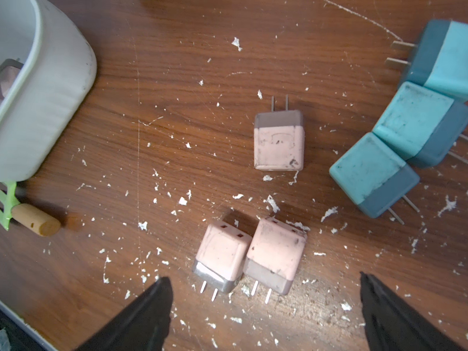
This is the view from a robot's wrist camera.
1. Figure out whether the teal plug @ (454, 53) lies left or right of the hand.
In this image, the teal plug @ (454, 53) sits on the gripper's right.
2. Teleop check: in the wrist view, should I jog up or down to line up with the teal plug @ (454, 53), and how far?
To bring the jaws onto the teal plug @ (454, 53) vertically in the wrist view, the gripper should travel 9.8 centimeters up.
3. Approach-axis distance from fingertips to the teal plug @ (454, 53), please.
Only counting the approach direction, the teal plug @ (454, 53) is forward of the fingertip plane by 8.9 centimeters.
